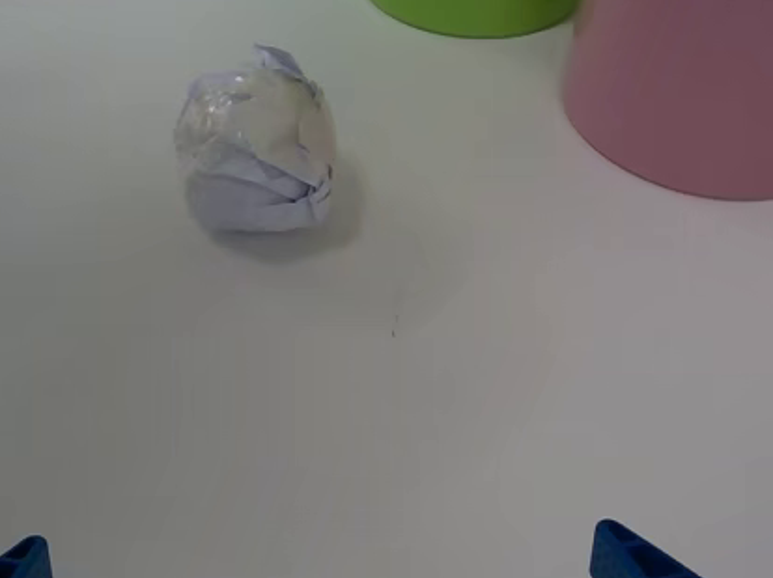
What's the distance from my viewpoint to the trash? 29.9 cm
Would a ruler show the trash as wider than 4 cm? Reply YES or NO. YES
